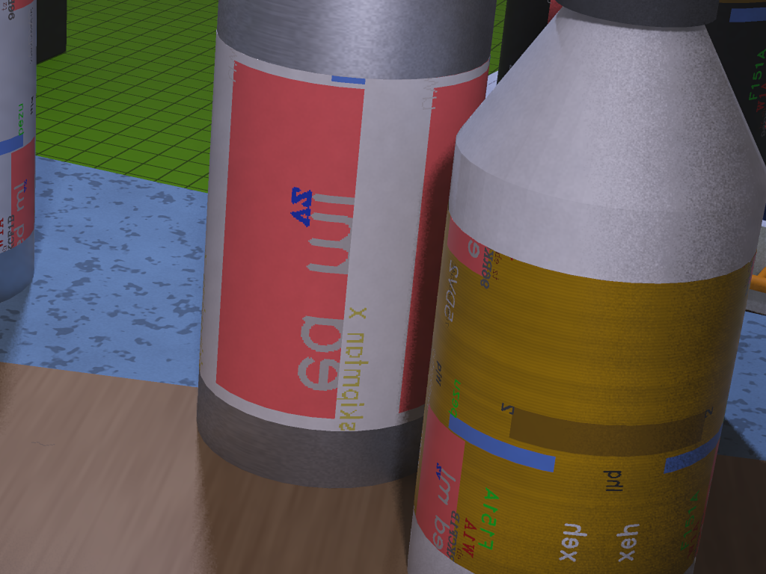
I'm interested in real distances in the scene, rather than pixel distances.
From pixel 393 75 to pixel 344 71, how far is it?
1.0 cm

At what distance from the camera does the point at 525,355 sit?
0.300 metres

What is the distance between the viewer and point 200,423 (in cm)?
39.3

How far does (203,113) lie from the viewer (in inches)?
106.65

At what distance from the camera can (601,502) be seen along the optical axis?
12.12 inches

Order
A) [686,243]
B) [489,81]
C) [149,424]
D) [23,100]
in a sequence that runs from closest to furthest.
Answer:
[686,243] → [149,424] → [23,100] → [489,81]

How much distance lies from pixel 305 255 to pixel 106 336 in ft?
0.346

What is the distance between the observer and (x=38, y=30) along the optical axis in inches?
112.57

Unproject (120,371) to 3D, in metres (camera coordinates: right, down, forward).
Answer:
(-0.068, 0.022, 0.421)

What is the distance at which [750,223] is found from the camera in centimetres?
29.8

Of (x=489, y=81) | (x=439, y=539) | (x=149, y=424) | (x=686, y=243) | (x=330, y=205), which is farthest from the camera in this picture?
(x=489, y=81)

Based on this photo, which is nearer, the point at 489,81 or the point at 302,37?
the point at 302,37

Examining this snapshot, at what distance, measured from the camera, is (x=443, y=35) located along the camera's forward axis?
340 millimetres

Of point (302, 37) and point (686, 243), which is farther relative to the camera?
point (302, 37)

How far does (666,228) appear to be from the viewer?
0.287 meters

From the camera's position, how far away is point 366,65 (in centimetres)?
33.6

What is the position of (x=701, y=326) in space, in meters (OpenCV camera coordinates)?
(0.058, 0.007, 0.299)

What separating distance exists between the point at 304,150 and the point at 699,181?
0.092 metres

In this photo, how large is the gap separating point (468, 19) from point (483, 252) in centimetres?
6.6

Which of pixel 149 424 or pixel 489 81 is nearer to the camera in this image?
pixel 149 424

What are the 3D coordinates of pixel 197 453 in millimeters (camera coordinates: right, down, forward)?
(-44, 39, 385)

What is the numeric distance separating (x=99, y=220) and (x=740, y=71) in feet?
0.755
